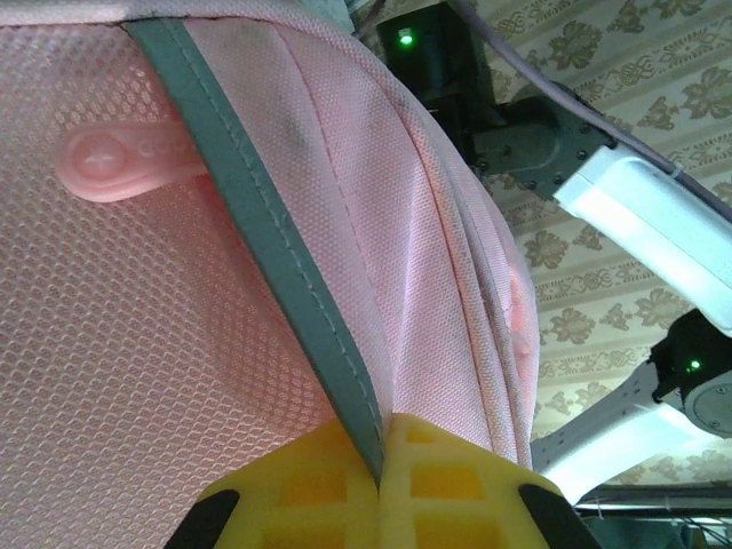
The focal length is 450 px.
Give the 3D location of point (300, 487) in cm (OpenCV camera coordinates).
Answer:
(-1.1, 3.3, 7.0)

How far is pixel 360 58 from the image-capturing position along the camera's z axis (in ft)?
0.392

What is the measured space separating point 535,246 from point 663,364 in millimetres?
390

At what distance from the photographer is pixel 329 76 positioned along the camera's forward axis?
11.6 cm

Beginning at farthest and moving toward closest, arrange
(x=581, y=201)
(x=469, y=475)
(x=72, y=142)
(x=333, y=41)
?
(x=581, y=201)
(x=333, y=41)
(x=72, y=142)
(x=469, y=475)

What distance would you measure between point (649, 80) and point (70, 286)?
0.749 meters

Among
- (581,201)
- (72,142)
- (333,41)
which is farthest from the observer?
(581,201)

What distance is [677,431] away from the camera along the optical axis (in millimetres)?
385

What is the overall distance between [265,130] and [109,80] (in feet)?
0.109

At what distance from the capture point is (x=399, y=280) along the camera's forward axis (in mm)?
128

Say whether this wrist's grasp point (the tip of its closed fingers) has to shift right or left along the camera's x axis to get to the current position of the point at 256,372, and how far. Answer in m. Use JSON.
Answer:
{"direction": "left", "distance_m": 0.029}

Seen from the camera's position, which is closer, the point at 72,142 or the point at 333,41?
the point at 72,142

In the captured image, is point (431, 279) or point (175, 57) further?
point (431, 279)

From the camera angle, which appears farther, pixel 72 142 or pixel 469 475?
pixel 72 142

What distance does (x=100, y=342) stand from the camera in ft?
0.323

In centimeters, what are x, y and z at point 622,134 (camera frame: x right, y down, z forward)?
(17.0, -9.5, 29.7)

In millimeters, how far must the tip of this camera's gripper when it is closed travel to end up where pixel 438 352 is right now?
42

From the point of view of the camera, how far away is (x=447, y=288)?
0.131 metres

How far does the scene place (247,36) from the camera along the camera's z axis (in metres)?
0.104

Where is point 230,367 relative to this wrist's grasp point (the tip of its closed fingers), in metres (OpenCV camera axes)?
(-0.035, -0.012, 0.012)

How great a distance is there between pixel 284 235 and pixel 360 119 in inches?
2.17

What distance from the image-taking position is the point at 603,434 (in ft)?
1.388

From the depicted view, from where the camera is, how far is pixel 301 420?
104mm

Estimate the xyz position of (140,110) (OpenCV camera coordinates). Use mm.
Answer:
(-49, -35, 94)

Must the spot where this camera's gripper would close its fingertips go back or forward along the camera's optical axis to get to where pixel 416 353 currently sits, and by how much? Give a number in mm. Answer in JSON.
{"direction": "forward", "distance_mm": 35}

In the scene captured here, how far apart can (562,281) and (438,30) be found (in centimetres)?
55.5

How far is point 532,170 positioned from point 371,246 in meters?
0.231
